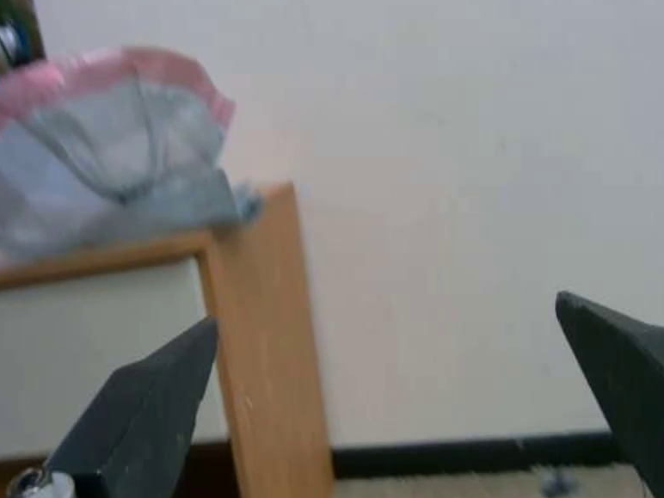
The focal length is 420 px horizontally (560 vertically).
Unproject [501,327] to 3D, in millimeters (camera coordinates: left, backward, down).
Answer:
(-298, -724, 104)

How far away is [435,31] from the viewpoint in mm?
667

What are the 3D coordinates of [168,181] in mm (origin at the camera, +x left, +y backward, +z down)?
(181, -481, -55)

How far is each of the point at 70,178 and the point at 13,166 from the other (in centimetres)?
4.4

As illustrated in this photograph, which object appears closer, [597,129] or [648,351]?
[648,351]

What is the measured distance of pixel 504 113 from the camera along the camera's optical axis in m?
0.667

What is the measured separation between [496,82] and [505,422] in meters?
0.452

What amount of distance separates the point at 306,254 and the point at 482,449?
429mm

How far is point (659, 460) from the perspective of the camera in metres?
0.083

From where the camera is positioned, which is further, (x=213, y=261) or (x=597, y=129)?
(x=597, y=129)

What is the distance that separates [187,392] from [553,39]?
2.303 feet

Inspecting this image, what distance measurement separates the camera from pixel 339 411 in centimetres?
80.6

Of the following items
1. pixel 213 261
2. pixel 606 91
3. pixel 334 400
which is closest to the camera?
pixel 213 261

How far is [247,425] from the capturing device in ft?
1.504

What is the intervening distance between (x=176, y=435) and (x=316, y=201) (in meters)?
0.654

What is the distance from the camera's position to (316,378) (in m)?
0.723

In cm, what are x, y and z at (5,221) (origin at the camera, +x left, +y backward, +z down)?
(32.8, -44.3, -2.0)

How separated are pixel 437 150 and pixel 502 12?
18.1 cm

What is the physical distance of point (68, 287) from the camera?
44.6 centimetres

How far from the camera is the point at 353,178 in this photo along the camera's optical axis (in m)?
0.729

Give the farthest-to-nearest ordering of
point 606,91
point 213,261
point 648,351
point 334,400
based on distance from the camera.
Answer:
point 334,400 → point 606,91 → point 213,261 → point 648,351

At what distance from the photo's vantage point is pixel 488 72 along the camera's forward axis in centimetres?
66.2
